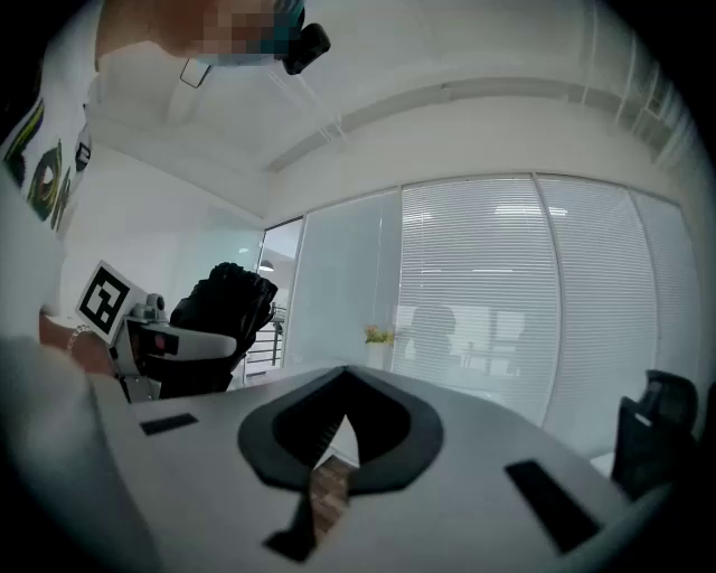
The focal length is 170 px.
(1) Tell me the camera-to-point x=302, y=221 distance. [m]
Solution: approximately 1.79 m
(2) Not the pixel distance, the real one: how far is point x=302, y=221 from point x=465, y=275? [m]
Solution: approximately 1.68 m
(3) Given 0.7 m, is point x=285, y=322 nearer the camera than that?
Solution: no
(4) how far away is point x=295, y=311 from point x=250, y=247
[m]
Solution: approximately 1.23 m
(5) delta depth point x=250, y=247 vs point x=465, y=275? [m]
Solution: approximately 1.05 m
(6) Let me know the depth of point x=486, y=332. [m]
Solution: approximately 0.88 m
